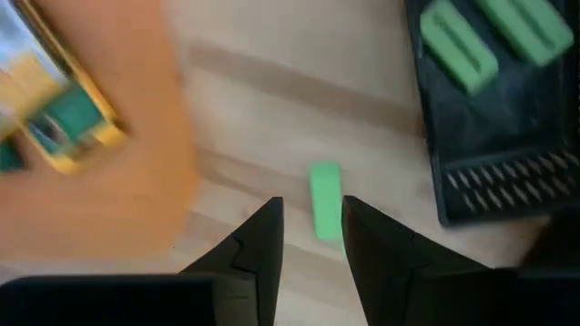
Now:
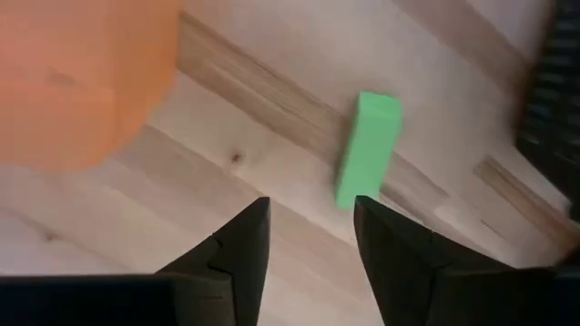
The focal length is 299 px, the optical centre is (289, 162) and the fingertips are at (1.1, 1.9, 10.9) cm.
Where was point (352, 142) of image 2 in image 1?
[313, 194]
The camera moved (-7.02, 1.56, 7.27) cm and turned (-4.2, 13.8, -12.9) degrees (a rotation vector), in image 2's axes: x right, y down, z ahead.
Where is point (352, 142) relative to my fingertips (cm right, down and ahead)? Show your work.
Same point in image 1: (313, 194)
Lens distortion: small
Corrected for the turn = (313, 194) rotated by (4.2, -13.8, 12.9) degrees = (236, 169)
Shift in x = 236 - 352 = -116 px
Pixels from centre = 236 - 289 = -53 px
Depth = (focal length × move right - pixels from centre × move ahead) / shift = (299 × (-7.02) - (-53) × 7.27) / (-116) = (-2098.98 - (-385.31)) / (-116) = -1713.67 / (-116) = 14.8 cm
Right of the camera = (x - centre x) × depth / focal length = (352 - 289) × 14.8 / 299 = 3.1 cm
Down from the camera = (y - centre y) × depth / focal length = (142 - 162) × 14.8 / 299 = -1.0 cm
From the fingertips = (right, down, depth) - fingertips = (3.1, -1.0, 14.8) - (1.1, 1.9, 10.9) = (2.0, -2.9, 3.9) cm
Between the fingers? no
